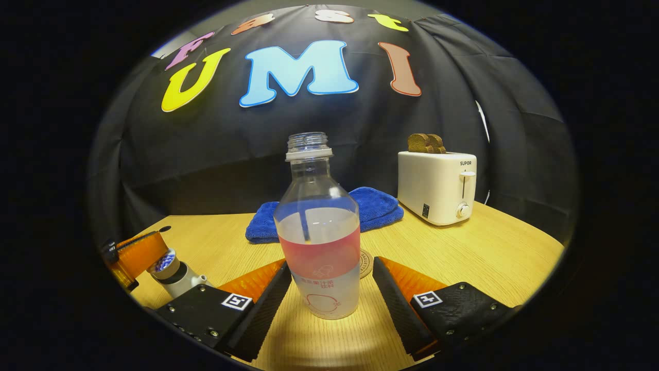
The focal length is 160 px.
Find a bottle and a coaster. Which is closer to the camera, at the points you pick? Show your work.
Bottle: at (316, 212), depth ≈ 9.1 cm
Coaster: at (364, 256), depth ≈ 23.7 cm
Compare the depths: 9.1 < 23.7
Closer to the camera: bottle
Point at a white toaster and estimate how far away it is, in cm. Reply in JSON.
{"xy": [435, 174], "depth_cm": 26.4}
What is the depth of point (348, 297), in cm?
11.1
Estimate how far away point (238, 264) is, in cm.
22.3
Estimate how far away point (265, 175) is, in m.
0.442
